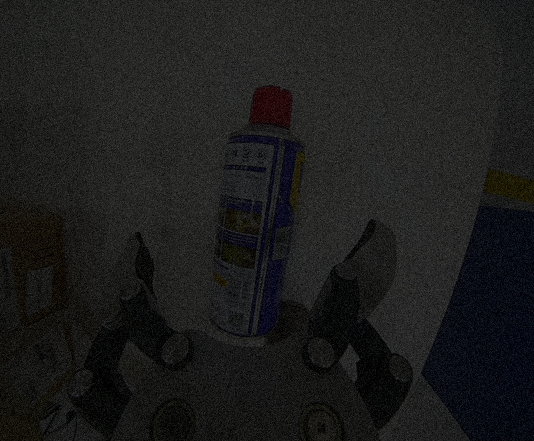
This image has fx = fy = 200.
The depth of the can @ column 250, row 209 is 13.9 cm.
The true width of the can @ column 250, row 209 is 5.7 cm.
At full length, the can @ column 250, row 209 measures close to 19.1 cm.
